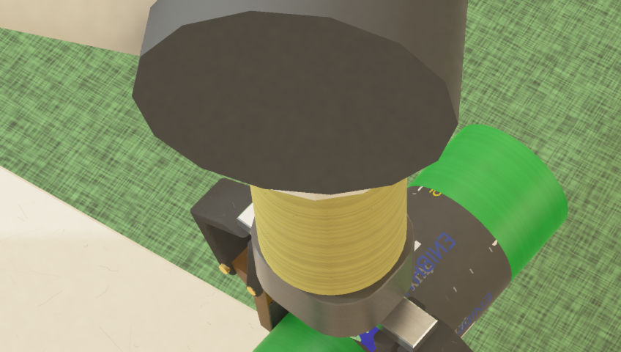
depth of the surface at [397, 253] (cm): 58.7
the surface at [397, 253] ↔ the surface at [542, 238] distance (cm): 14.6
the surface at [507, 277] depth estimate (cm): 70.7
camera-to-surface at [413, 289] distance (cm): 67.9
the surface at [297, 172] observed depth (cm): 47.8
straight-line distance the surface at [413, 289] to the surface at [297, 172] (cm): 21.1
